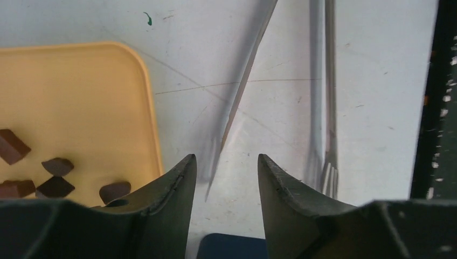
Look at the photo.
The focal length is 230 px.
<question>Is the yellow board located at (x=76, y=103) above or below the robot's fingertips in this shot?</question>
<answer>The yellow board located at (x=76, y=103) appears above the robot's fingertips in the shot.</answer>
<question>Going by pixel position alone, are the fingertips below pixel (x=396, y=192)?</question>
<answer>No.</answer>
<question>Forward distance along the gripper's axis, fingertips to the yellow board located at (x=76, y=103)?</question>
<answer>The yellow board located at (x=76, y=103): 9.2 centimeters.</answer>
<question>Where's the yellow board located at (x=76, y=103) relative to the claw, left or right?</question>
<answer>left</answer>
